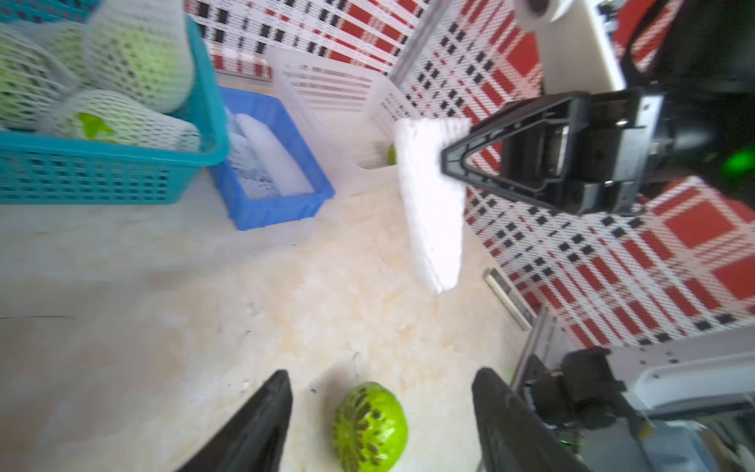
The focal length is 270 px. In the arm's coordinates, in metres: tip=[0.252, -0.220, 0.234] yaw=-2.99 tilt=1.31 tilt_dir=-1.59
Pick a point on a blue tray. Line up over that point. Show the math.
Blue tray: pixel (253, 213)
Spot straight below the gripper: (245, 462)
Gap right in the image ≈ -0.075 m (as if seen from straight overhead; perspective puts the point's pixel right of the landing spot)
Gap up in the image ≈ 0.213 m
Image right, in the arm's axes = (cos(yaw), sin(yaw)) = (cos(-2.99), sin(-2.99)) = (-0.989, -0.151)
Image up, in the arm's axes = (-sin(yaw), cos(yaw)) = (0.151, -0.989)
Move = gap right × image right + gap up × image up = -0.075 × (-0.989, -0.151) + 0.213 × (0.151, -0.989) = (0.106, -0.199) m
Target = tip + move = (0.252, -0.220) + (0.106, -0.199) = (0.358, -0.419) m
Distance to move = √(0.106² + (-0.199)²) = 0.225 m
Lined up to begin with (within 0.02 m)? 0.225 ≥ 0.02, so no
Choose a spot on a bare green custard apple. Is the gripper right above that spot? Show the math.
Bare green custard apple: pixel (371, 431)
Spot straight below the gripper: (245, 462)
Gap right in the image ≈ 0.086 m
Gap up in the image ≈ 0.018 m
Image right, in the arm's axes = (cos(yaw), sin(yaw)) = (cos(-2.99), sin(-2.99)) = (-0.989, -0.151)
Image up, in the arm's axes = (-sin(yaw), cos(yaw)) = (0.151, -0.989)
Move = gap right × image right + gap up × image up = 0.086 × (-0.989, -0.151) + 0.018 × (0.151, -0.989) = (-0.082, -0.031) m
Target = tip + move = (0.252, -0.220) + (-0.082, -0.031) = (0.170, -0.251) m
Distance to move = √((-0.082)² + (-0.031)²) = 0.088 m
Lined up (within 0.02 m)? 0.088 ≥ 0.02, so no
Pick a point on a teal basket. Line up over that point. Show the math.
Teal basket: pixel (98, 166)
Spot straight below the gripper: (245, 462)
Gap right in the image ≈ -0.192 m
Gap up in the image ≈ 0.162 m
Image right, in the arm's axes = (cos(yaw), sin(yaw)) = (cos(-2.99), sin(-2.99)) = (-0.989, -0.151)
Image up, in the arm's axes = (-sin(yaw), cos(yaw)) = (0.151, -0.989)
Move = gap right × image right + gap up × image up = -0.192 × (-0.989, -0.151) + 0.162 × (0.151, -0.989) = (0.214, -0.131) m
Target = tip + move = (0.252, -0.220) + (0.214, -0.131) = (0.466, -0.351) m
Distance to move = √(0.214² + (-0.131)²) = 0.251 m
Lined up to begin with (within 0.02 m)? 0.251 ≥ 0.02, so no
